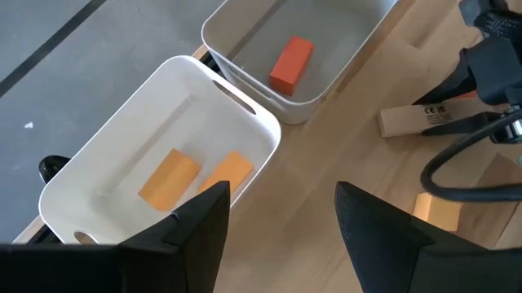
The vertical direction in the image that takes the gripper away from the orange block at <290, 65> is down.
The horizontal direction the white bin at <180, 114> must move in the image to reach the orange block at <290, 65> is right.
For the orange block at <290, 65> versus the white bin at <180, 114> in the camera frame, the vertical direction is up.
